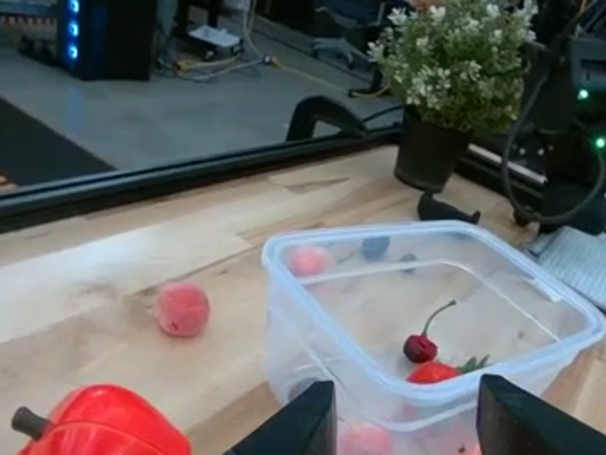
The distance between the camera and the dark berry located at (376, 244) comes out to 306mm.
Projected onto the approach axis, the distance from the fingertips to the pink berry located at (183, 308) comes to 192mm.
The TCP must translate sideways to align with the pink berry located at (183, 308), by 108mm to the left.
